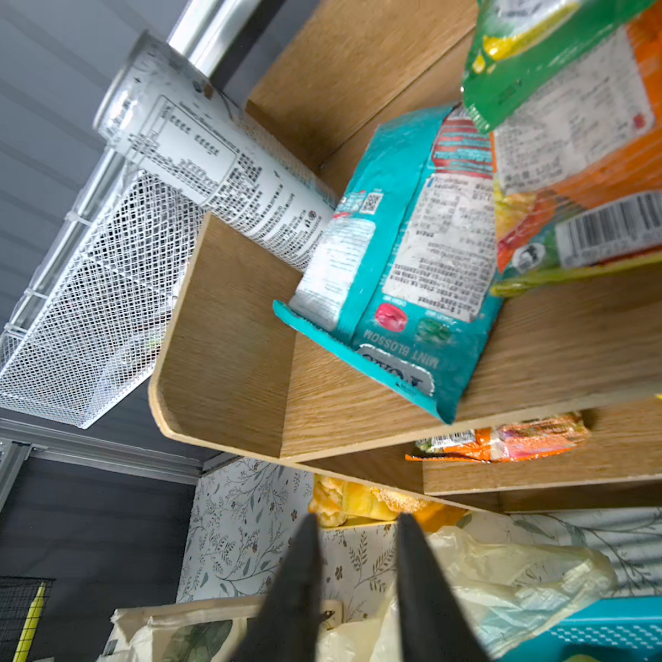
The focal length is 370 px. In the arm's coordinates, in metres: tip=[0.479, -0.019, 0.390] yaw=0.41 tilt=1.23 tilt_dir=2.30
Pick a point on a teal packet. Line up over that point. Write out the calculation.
Teal packet: pixel (400, 257)
Spot straight below the gripper: (644, 588)
Error right in the picture ≈ 0.003 m
Error up in the picture ≈ 0.112 m
Picture right, in the arm's axes = (cos(yaw), sin(yaw)) = (cos(0.41), sin(0.41)) = (0.917, 0.399)
Picture up, in the arm's axes = (-sin(yaw), cos(yaw)) = (-0.399, 0.917)
Move = error right × picture right + error up × picture up = 0.003 × (0.917, 0.399) + 0.112 × (-0.399, 0.917) = (-0.042, 0.104) m
Goal = tip + move = (0.479, -0.019) + (-0.042, 0.104) = (0.437, 0.085) m
Length of the move = √((-0.042)² + 0.104²) = 0.112 m
Lined up already (within 0.02 m)? 0.112 ≥ 0.02, so no
